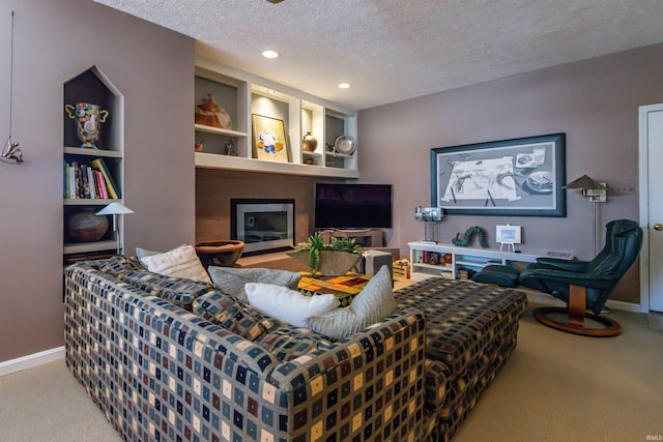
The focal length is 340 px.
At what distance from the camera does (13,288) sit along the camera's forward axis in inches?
89.7

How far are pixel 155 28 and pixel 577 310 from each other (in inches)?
172

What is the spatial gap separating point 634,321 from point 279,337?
3.70 metres

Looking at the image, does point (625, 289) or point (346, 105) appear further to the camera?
point (346, 105)

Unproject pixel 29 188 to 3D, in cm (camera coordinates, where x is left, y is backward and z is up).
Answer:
(206, -231, 22)

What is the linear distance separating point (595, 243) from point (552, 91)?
69.9 inches

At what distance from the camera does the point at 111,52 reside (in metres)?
2.66

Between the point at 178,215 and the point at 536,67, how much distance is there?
165 inches

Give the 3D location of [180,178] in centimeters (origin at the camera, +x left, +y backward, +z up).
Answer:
(138, -310, 39)

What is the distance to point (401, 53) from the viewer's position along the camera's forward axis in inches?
135

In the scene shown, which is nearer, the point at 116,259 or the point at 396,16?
the point at 116,259

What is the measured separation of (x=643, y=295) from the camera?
11.2ft

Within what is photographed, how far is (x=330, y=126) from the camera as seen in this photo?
563 centimetres

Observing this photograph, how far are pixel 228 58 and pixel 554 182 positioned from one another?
12.8 ft

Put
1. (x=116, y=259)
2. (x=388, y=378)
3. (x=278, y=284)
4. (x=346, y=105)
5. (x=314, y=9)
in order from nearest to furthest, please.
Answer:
1. (x=388, y=378)
2. (x=278, y=284)
3. (x=116, y=259)
4. (x=314, y=9)
5. (x=346, y=105)

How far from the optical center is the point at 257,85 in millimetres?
4098

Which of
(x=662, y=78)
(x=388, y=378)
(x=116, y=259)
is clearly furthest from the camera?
(x=662, y=78)

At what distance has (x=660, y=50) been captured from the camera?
330 cm

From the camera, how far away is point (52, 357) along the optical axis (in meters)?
2.45

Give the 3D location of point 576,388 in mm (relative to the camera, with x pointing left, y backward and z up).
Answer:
(-1486, -2049, -1018)

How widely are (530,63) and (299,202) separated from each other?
3426mm

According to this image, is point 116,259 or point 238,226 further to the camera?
point 238,226

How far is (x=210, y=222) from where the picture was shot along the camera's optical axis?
4094 millimetres
